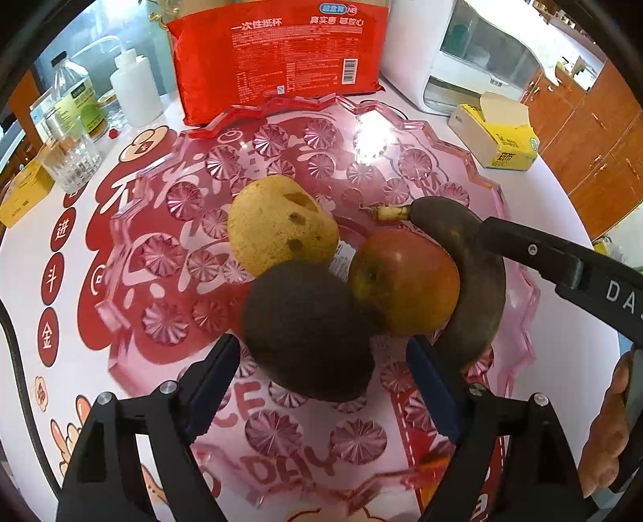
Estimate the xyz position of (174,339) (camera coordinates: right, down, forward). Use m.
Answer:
(-0.080, 0.042, 0.112)

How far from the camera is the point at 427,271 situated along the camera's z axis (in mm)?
122

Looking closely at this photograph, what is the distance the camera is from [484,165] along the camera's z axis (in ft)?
0.89

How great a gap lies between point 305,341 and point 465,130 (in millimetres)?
362

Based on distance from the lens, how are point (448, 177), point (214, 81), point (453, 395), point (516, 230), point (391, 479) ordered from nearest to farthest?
point (453, 395) → point (516, 230) → point (391, 479) → point (448, 177) → point (214, 81)

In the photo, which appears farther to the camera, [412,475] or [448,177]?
[448,177]

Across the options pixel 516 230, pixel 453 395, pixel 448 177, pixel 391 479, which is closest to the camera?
pixel 453 395

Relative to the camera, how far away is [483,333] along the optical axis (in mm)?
110

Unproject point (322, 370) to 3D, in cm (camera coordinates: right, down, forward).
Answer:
(0.0, 4.6, 9.8)

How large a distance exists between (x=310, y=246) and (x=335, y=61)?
0.28 meters

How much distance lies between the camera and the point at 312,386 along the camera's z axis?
0.331ft

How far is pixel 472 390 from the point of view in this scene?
6.4cm

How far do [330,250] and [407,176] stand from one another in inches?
4.32

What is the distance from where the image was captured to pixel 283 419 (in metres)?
0.10

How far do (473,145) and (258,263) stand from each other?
0.34 m

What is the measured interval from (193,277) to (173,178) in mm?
71

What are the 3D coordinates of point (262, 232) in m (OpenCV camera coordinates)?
(-0.030, -0.014, 0.123)

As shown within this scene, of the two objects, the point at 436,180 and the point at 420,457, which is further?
the point at 436,180

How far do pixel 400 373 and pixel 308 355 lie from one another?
70mm

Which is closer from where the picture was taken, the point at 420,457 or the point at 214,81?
the point at 420,457

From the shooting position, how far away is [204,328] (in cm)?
13.2

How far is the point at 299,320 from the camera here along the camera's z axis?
10.0 centimetres

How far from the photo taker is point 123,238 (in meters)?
0.11
